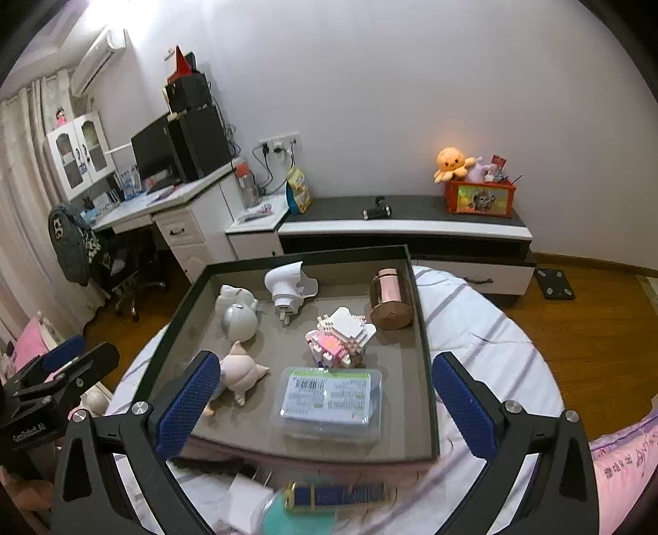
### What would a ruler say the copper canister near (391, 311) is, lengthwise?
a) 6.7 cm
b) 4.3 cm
a

